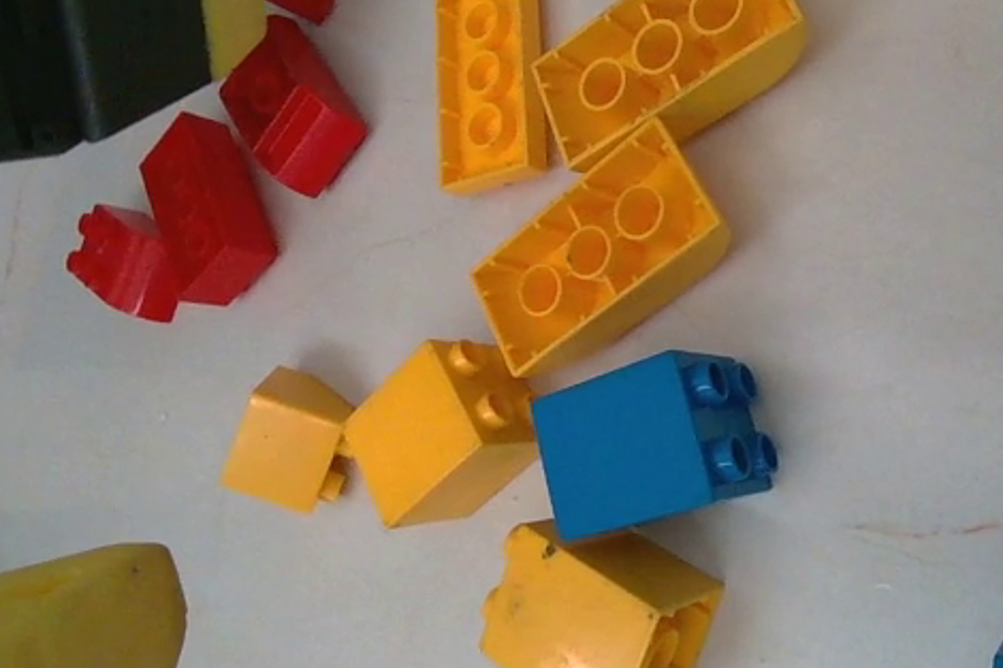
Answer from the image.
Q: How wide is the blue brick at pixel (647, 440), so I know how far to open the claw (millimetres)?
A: 31 millimetres.
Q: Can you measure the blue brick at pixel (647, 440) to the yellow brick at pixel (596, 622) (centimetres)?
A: 3.9 centimetres.
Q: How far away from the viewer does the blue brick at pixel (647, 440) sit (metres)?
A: 0.172 metres.
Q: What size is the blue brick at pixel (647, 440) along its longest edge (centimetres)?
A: 4.7 centimetres.
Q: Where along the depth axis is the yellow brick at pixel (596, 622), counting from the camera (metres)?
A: 0.174 metres.
